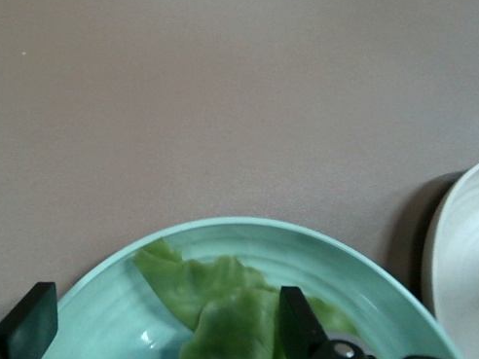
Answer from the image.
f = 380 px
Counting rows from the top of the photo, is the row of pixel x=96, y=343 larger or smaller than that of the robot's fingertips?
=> Larger.
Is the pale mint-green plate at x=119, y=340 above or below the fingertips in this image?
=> Below.
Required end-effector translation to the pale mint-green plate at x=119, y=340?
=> Left by 21 mm; down by 13 mm; back by 6 mm.
